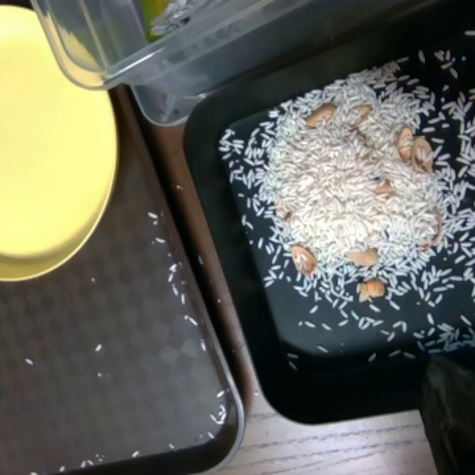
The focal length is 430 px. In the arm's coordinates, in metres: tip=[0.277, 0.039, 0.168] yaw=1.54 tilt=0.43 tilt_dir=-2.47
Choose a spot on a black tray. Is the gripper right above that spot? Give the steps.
Black tray: at (341, 387)
Going straight down, the gripper lands at: (287, 265)
Error right in the picture ≈ 0.034 m
Error up in the picture ≈ -0.072 m
Picture right, in the arm's axes = (cos(yaw), sin(yaw)) = (cos(1.54), sin(1.54)) = (0.031, 1.000)
Picture up, in the arm's axes = (-sin(yaw), cos(yaw)) = (-1.000, 0.031)
Move = error right * picture right + error up * picture up = 0.034 * (0.031, 1.000) + (-0.072) * (-1.000, 0.031) = (0.073, 0.032) m
Target = tip + move = (0.277, 0.039) + (0.073, 0.032) = (0.350, 0.071) m
Length of the move = sqrt(0.073^2 + 0.032^2) = 0.080 m
Lined up (within 0.02 m)? 0.080 >= 0.02, so no
